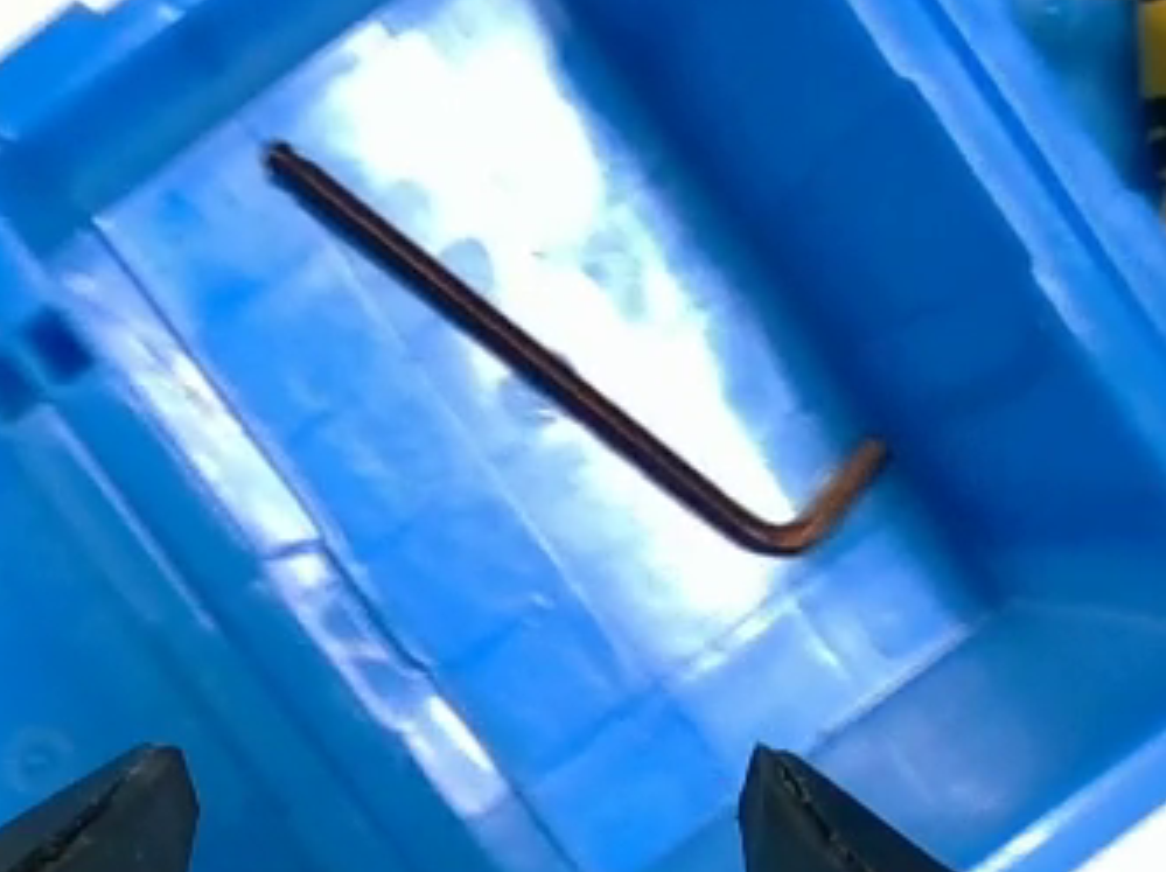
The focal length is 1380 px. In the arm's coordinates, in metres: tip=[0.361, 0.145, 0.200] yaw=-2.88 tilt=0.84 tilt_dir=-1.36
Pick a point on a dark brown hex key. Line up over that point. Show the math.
Dark brown hex key: at (306, 180)
Going straight down, the gripper lands at: (453, 659)
Gap right in the image: about -0.034 m
Gap up in the image: about 0.113 m
Image right, in the arm's axes = (cos(yaw), sin(yaw)) = (cos(-2.88), sin(-2.88)) = (-0.966, -0.259)
Image up, in the arm's axes = (-sin(yaw), cos(yaw)) = (0.259, -0.966)
Move = gap right * image right + gap up * image up = -0.034 * (-0.966, -0.259) + 0.113 * (0.259, -0.966) = (0.062, -0.100) m
Target = tip + move = (0.361, 0.145) + (0.062, -0.100) = (0.423, 0.045) m
Length of the move = sqrt(0.062^2 + (-0.100)^2) = 0.118 m
Lined up before the move (within 0.02 m)? 0.118 >= 0.02, so no
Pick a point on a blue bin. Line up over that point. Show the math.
Blue bin: at (57, 460)
Going straight down, the gripper lands at: (453, 659)
Gap right in the image: about -0.064 m
Gap up in the image: about 0.040 m
Image right, in the arm's axes = (cos(yaw), sin(yaw)) = (cos(-2.88), sin(-2.88)) = (-0.966, -0.259)
Image up, in the arm's axes = (-sin(yaw), cos(yaw)) = (0.259, -0.966)
Move = gap right * image right + gap up * image up = -0.064 * (-0.966, -0.259) + 0.040 * (0.259, -0.966) = (0.072, -0.022) m
Target = tip + move = (0.361, 0.145) + (0.072, -0.022) = (0.433, 0.123) m
Length of the move = sqrt(0.072^2 + (-0.022)^2) = 0.075 m
Lined up before the move (within 0.02 m)? 0.075 >= 0.02, so no
